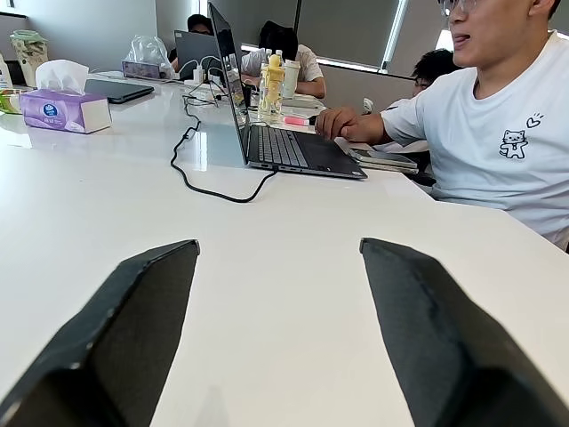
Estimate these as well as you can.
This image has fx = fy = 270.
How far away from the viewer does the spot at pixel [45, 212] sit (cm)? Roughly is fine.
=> 30
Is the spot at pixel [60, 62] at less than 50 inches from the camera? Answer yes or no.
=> yes
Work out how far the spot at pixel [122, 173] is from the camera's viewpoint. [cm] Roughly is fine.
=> 41
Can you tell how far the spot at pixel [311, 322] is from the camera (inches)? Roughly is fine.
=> 9
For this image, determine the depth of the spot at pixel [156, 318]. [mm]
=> 72
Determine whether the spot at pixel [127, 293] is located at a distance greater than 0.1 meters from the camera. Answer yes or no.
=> no
